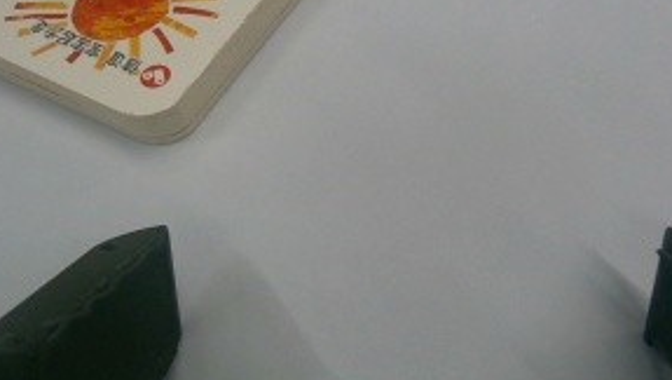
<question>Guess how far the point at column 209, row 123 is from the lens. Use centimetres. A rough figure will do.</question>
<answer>12 cm</answer>
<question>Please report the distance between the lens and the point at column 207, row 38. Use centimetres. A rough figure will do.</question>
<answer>12 cm</answer>
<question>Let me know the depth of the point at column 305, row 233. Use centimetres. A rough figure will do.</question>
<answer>11 cm</answer>
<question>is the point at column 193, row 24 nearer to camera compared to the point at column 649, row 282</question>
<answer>No</answer>
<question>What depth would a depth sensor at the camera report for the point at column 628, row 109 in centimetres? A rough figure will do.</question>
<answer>12 cm</answer>
